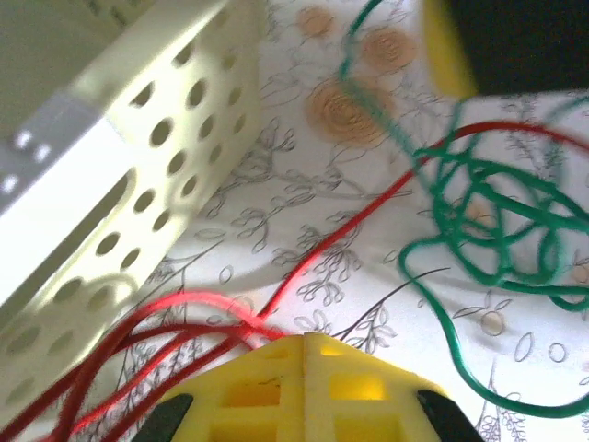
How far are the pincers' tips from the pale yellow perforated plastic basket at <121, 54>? 7.8 centimeters.
